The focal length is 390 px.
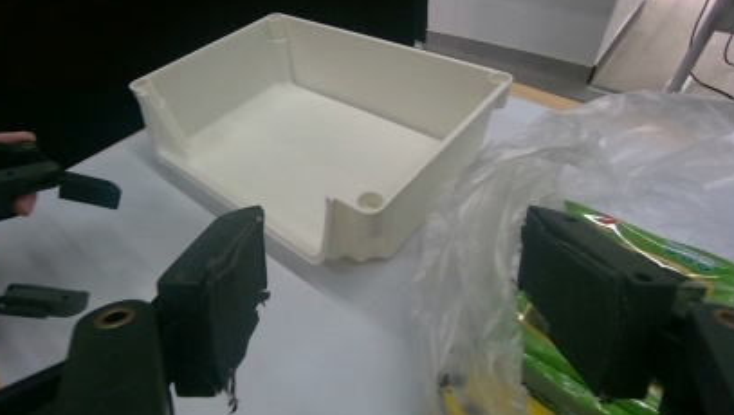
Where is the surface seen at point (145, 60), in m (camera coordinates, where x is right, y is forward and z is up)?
(-0.605, 1.052, 0.401)

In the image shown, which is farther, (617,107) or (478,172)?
(617,107)

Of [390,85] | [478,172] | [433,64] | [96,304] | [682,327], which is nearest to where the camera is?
[682,327]

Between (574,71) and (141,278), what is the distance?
5.920ft

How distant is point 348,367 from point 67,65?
1.078 metres

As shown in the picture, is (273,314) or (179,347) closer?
(179,347)

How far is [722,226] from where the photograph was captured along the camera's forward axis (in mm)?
288

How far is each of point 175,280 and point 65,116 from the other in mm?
1183

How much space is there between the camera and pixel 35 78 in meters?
0.894

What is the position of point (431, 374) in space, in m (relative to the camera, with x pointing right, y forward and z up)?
(0.033, 0.202, -0.086)

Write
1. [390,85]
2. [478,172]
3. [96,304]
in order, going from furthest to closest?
[390,85], [96,304], [478,172]

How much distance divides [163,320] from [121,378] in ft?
0.049

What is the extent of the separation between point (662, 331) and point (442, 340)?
0.148 metres

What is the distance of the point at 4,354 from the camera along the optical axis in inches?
10.48

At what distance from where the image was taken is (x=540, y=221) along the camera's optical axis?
0.299ft

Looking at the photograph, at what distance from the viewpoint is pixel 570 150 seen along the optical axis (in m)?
0.236

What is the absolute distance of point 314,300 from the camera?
28.6 centimetres

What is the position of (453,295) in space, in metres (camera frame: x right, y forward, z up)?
(0.046, 0.211, -0.047)

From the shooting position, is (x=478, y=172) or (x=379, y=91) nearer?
(x=478, y=172)

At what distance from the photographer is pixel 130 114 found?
1.075 m

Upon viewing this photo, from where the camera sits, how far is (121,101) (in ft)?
3.440

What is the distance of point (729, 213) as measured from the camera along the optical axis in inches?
10.55

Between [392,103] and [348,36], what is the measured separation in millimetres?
81
